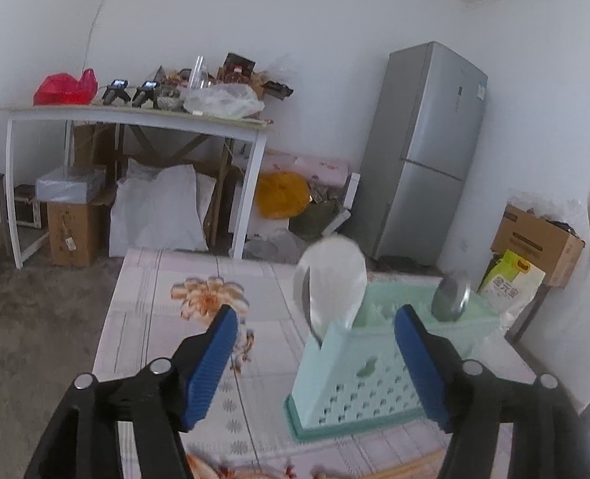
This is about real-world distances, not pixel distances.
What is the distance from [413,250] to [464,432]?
207.3 cm

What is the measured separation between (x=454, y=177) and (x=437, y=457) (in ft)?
6.460

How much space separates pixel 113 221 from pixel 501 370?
4.746 feet

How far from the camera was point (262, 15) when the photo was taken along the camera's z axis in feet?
5.259

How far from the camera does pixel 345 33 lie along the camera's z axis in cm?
175.8

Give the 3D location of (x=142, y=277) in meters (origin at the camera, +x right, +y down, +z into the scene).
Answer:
(-0.228, 0.055, 0.379)

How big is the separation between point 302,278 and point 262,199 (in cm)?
151.7

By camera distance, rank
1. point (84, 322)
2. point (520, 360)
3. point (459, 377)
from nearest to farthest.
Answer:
point (459, 377) → point (520, 360) → point (84, 322)

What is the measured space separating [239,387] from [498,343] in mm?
477

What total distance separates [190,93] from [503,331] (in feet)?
5.347

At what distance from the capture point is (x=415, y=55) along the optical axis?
156.1 centimetres

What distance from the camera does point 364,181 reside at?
211.8 cm

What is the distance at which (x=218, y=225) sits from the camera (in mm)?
1669

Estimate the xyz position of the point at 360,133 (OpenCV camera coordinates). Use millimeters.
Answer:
(511, -848, 2118)

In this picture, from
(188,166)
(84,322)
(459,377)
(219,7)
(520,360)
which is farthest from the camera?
(219,7)

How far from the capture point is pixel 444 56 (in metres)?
1.399

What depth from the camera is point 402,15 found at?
1727 mm

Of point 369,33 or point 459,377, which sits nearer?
point 459,377

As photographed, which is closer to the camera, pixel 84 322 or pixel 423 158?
pixel 84 322

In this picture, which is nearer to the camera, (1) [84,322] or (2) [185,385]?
(2) [185,385]

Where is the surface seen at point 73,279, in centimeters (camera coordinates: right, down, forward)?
(-97.0, 17.2, 95.5)

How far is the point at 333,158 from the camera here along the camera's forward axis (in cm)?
215.1

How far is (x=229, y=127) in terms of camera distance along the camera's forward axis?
0.827 meters
